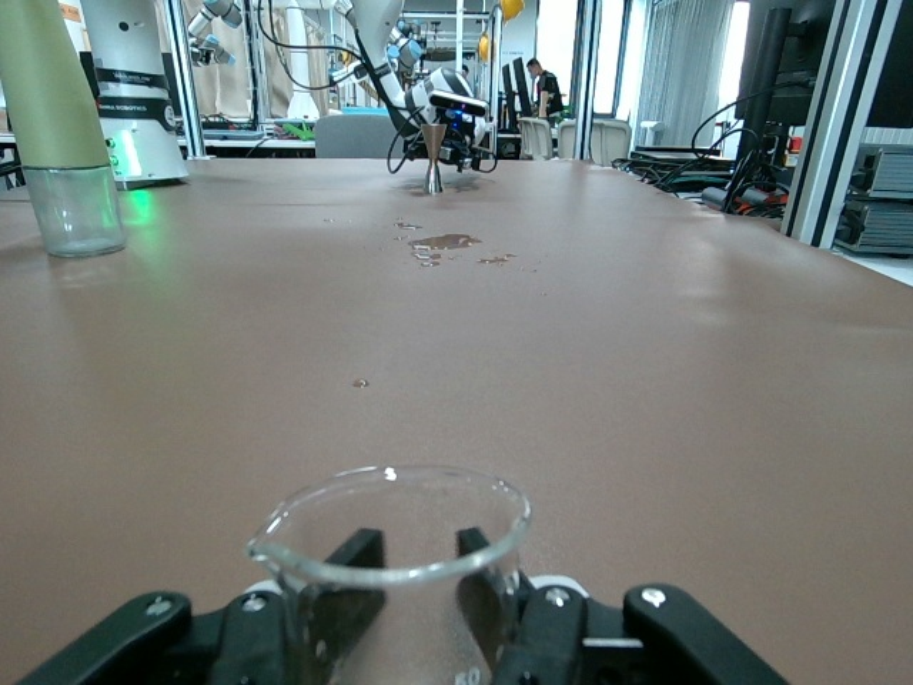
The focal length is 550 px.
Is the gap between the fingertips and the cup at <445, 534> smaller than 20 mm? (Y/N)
Y
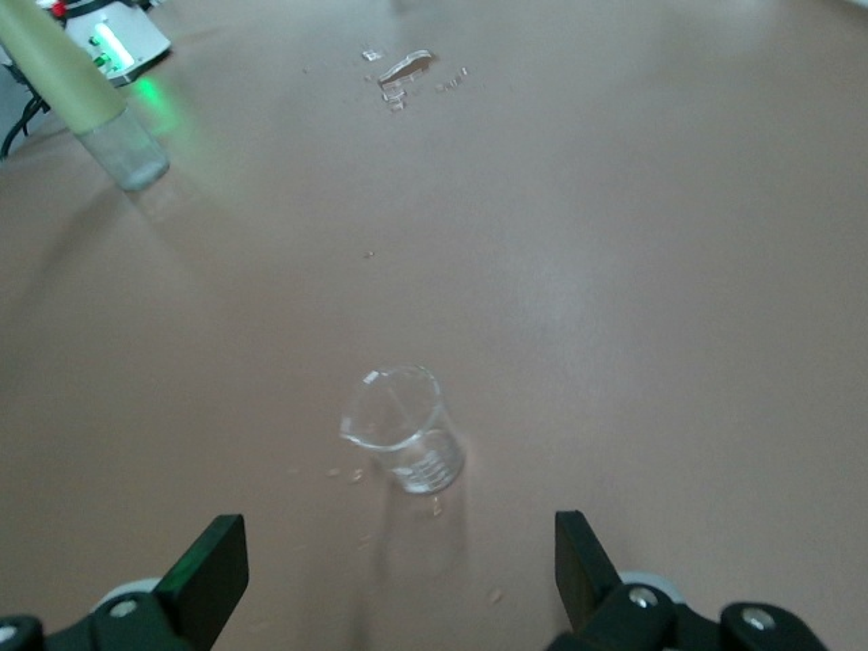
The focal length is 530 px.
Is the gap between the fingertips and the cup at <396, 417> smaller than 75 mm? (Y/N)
N
